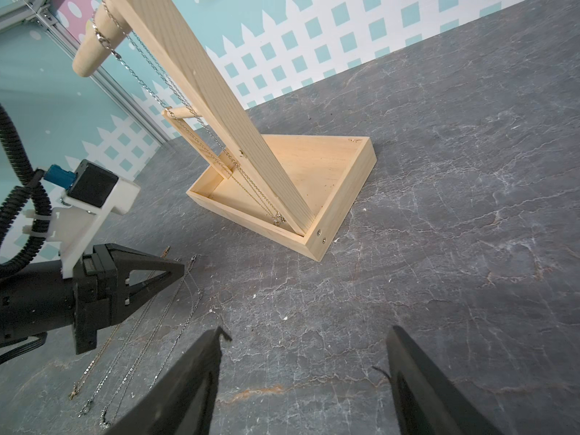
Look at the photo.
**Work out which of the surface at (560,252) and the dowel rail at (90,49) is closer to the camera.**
the surface at (560,252)

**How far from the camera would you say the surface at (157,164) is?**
76.9 cm

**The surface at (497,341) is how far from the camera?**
16.3 cm

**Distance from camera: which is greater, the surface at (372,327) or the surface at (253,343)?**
the surface at (253,343)

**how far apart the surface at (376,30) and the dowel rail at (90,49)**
47.5 cm

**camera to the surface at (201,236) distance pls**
41.6 cm

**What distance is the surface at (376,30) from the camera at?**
46.5 cm

